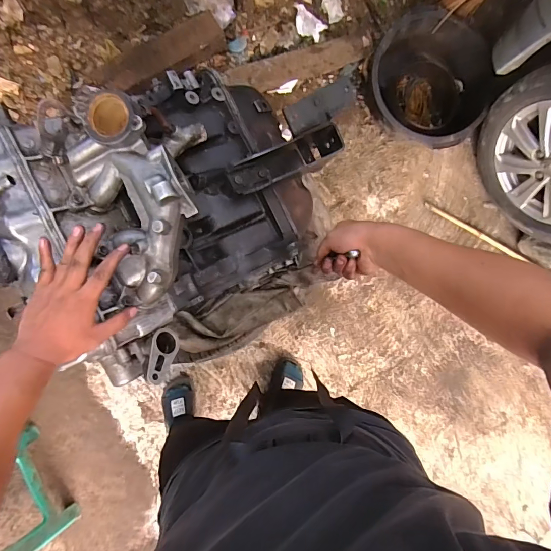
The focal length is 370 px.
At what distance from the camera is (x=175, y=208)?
465 millimetres

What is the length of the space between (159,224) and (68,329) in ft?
0.511

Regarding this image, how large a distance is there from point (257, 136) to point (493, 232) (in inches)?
45.47

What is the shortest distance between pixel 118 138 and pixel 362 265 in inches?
13.39

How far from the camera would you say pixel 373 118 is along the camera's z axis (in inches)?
53.95

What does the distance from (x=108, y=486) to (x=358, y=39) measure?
5.738 feet

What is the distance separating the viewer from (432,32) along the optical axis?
48.93 inches

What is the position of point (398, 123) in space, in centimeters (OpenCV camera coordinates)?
(41.1, -50.5, 124.4)

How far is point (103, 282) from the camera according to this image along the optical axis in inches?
16.74

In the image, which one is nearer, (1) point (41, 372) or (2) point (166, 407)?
(1) point (41, 372)

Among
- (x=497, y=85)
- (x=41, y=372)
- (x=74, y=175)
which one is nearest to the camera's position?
(x=41, y=372)

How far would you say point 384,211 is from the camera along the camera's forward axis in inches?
55.24

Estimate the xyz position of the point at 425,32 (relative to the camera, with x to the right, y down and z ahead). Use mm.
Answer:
(499, -810, 1245)

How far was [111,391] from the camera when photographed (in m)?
1.218

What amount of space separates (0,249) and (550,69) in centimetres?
135.1

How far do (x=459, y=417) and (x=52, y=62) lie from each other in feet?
6.103

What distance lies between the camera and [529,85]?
1.093 metres

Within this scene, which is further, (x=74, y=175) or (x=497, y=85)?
(x=497, y=85)

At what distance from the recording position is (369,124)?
1.377 meters

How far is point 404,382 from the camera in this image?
4.387 feet

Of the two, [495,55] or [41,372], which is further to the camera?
[495,55]

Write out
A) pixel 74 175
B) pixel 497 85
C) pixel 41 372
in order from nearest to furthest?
pixel 41 372 < pixel 74 175 < pixel 497 85

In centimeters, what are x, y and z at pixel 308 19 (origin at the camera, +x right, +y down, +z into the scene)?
(11.5, -90.6, 132.4)
